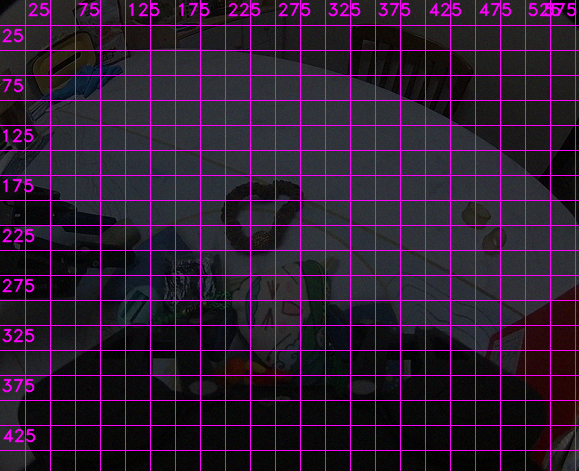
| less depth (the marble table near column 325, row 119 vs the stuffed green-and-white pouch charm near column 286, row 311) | the stuffed green-and-white pouch charm |
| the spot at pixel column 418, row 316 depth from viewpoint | 190 mm |
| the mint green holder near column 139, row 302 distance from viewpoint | 170 mm |
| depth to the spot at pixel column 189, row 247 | 217 mm |
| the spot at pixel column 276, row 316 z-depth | 128 mm |
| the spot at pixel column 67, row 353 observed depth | 159 mm |
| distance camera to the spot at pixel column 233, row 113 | 322 mm |
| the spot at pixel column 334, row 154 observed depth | 282 mm |
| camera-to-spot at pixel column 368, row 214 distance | 239 mm |
